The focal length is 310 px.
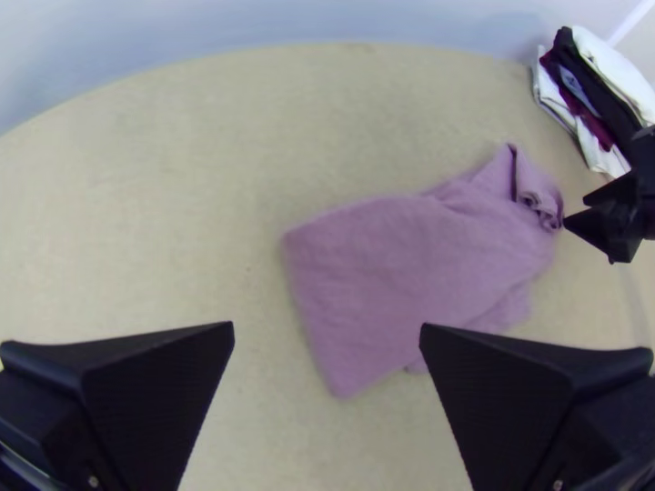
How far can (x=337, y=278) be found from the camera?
23.6 cm

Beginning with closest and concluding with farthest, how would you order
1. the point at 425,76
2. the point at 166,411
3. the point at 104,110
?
the point at 166,411
the point at 104,110
the point at 425,76

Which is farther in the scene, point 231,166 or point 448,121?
point 448,121

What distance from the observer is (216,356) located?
0.304 feet

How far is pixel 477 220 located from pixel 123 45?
0.466 metres

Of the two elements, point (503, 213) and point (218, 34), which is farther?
point (218, 34)

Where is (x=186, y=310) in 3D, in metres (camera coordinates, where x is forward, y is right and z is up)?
(0.211, -0.104, -0.048)

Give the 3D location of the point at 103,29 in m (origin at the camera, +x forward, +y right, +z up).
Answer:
(0.239, -0.273, 0.267)

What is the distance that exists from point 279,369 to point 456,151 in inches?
11.11

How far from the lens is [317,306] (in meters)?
0.229

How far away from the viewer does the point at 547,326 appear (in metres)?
0.271

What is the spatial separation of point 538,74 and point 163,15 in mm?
579

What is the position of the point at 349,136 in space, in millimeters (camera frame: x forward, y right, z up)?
(291, 22, 105)

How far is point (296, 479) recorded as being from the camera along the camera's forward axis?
7.29 inches

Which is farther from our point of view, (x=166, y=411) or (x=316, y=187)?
(x=316, y=187)

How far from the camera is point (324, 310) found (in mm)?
229

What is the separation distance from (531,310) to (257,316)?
26.9 cm

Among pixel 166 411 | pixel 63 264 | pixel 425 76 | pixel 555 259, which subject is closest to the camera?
pixel 166 411

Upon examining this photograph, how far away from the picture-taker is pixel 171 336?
7.2 centimetres

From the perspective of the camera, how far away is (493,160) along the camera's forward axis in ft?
1.041

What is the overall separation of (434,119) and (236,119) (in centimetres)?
21.7

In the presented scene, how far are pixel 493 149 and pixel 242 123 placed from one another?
0.289 metres

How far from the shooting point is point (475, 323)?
0.252 meters
